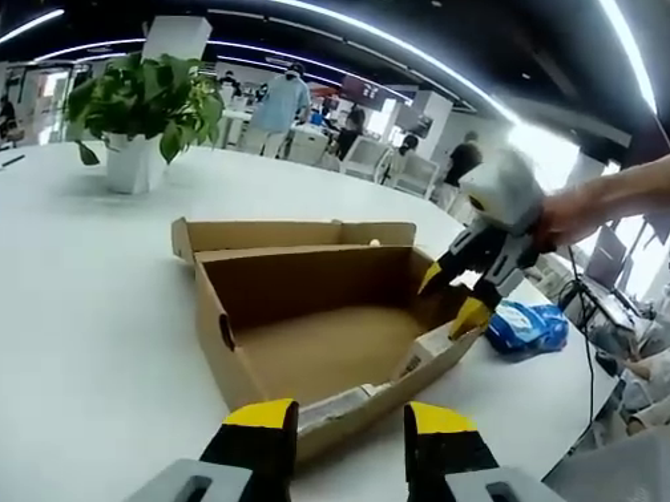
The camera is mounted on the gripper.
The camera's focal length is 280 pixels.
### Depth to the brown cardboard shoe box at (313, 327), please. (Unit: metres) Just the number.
0.308

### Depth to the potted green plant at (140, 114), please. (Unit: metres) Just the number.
0.349

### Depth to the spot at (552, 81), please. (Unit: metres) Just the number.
2.285

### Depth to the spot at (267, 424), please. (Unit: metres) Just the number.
0.078

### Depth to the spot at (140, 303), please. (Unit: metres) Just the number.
0.250

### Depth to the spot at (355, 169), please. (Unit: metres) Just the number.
2.697

